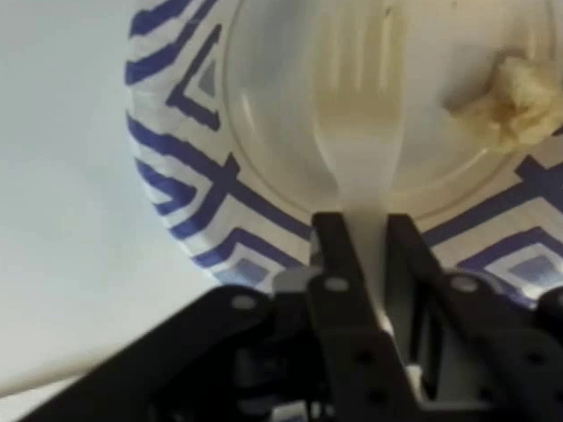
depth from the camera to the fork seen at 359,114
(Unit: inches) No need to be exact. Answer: It's about 7 inches away.
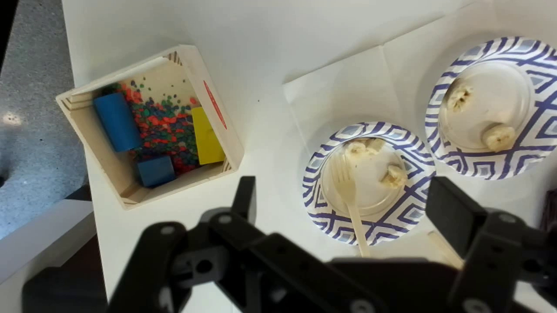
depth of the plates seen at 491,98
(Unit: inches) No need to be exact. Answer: It's about 14 inches away.
